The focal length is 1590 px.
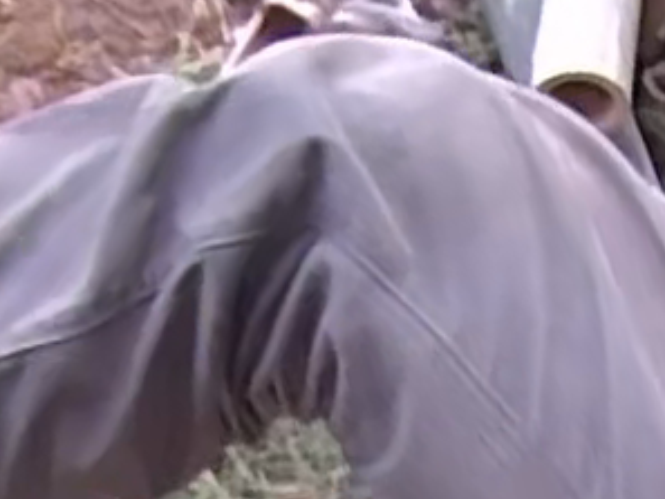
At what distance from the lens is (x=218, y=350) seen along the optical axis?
49.6cm

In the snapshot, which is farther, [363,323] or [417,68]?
[417,68]

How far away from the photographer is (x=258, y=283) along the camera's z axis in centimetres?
48.8

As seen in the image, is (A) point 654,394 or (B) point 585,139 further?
(B) point 585,139

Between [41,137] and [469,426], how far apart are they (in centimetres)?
19.2

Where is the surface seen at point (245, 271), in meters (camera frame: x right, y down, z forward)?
(-0.026, 0.007, 0.485)

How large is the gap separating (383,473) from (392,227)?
2.88 inches

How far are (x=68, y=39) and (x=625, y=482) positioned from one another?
54.7 centimetres

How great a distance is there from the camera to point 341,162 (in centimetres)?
47.9

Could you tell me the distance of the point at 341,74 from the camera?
513mm

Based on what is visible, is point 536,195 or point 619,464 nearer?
point 619,464

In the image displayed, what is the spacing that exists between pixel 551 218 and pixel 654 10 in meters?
0.481

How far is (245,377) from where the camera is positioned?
50.1cm

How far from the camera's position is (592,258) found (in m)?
0.471

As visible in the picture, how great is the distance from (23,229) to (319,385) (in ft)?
0.352

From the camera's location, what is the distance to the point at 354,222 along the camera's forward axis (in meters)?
0.476

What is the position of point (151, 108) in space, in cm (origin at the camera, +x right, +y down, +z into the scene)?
(-6.0, -4.7, 52.5)

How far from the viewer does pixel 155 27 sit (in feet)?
3.046

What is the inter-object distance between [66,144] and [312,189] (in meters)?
0.106

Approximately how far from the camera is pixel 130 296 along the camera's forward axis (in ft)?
1.627

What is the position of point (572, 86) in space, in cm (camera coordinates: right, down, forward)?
(12.3, -8.4, 81.3)
